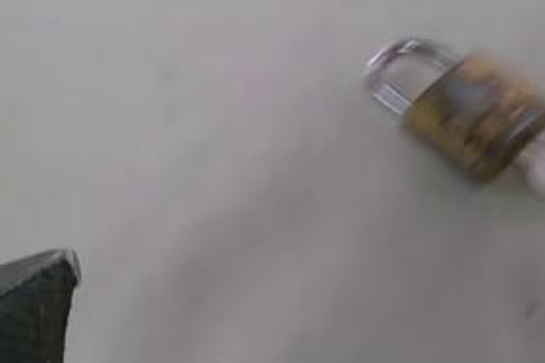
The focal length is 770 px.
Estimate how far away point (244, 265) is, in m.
0.140
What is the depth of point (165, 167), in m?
0.153
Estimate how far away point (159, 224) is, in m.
0.146
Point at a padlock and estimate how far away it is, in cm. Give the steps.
Pixel: (482, 116)
Opposite edges: (452, 160), (513, 75)
Size in the image = √((513 - 452)² + (160 - 75)²) = 105 px
True size ≈ 1.8 cm
Distance = focal length × true size / size in the image = 770 × 1.8 / 105 = 13.2 cm
